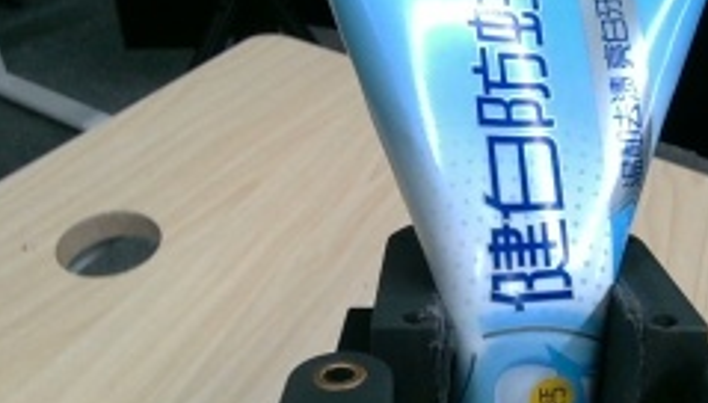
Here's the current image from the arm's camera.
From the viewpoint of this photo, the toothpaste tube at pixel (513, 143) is 82 millimetres away.
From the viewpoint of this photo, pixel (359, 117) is 450 millimetres away.
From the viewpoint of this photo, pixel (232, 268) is 339 millimetres away.
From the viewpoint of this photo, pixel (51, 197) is 379 millimetres away.
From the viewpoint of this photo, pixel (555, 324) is 80 millimetres away.
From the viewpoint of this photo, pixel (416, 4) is 83 millimetres away.
